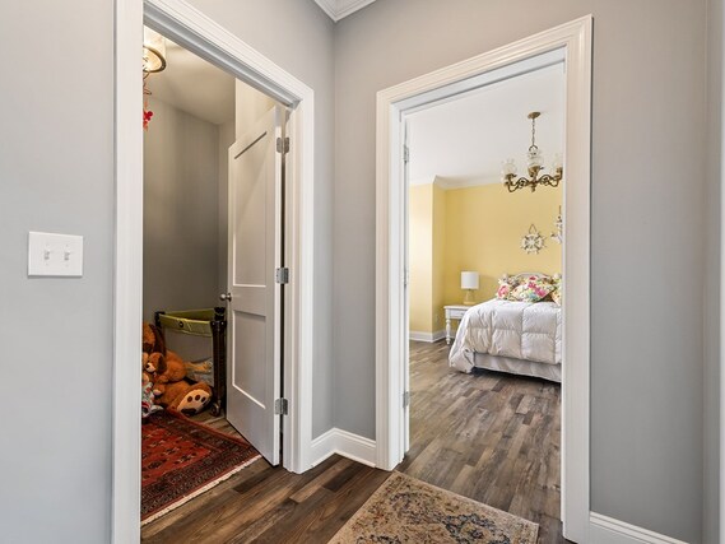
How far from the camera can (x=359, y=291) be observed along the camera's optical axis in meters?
2.01

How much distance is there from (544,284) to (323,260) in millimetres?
4054

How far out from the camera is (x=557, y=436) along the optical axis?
2.35 m

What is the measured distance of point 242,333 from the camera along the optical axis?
7.15ft

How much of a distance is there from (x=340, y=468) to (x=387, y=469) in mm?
258

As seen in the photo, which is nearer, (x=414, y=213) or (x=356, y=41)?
(x=356, y=41)

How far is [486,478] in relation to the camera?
6.04ft

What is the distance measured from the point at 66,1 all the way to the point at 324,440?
7.01ft

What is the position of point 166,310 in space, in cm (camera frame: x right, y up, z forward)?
(-203, -40, 345)

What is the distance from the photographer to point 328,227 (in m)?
2.06

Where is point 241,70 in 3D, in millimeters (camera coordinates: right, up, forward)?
(-556, 918, 1541)

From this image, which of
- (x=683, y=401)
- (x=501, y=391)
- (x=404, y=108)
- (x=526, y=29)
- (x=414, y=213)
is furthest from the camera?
(x=414, y=213)

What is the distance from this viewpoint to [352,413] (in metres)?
2.02

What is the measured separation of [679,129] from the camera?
1262 mm

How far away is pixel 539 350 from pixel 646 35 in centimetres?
293

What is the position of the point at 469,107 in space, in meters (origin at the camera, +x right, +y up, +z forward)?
(1.02, 1.58, 3.36)

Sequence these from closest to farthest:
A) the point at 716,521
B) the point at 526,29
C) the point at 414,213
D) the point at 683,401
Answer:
the point at 716,521 → the point at 683,401 → the point at 526,29 → the point at 414,213

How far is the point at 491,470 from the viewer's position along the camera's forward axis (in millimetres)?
1915

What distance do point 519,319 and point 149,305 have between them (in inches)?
150

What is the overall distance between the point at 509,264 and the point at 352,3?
4.77m

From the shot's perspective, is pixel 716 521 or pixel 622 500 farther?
pixel 622 500

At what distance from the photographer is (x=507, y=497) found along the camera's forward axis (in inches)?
66.4

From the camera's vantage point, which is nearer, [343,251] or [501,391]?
[343,251]
